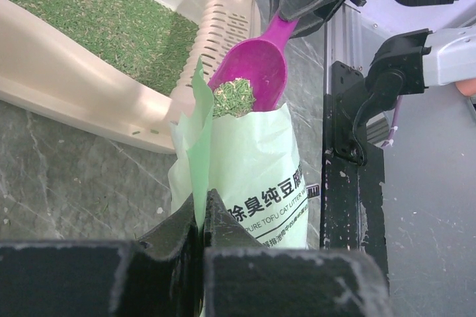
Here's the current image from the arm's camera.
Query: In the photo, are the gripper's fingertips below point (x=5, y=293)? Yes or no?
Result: No.
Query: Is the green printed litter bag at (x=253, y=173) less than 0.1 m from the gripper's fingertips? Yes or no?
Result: yes
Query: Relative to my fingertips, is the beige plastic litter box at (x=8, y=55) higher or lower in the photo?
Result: In the photo, the beige plastic litter box at (x=8, y=55) appears higher than the fingertips.
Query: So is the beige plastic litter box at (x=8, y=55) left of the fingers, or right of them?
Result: Measured against the claw, the beige plastic litter box lies left.
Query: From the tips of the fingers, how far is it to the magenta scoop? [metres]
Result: From the fingertips, the distance to the magenta scoop comes to 0.152 m.
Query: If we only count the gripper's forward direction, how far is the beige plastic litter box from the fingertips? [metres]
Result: The remaining forward travel before the fingers are even with the beige plastic litter box is 0.111 m.
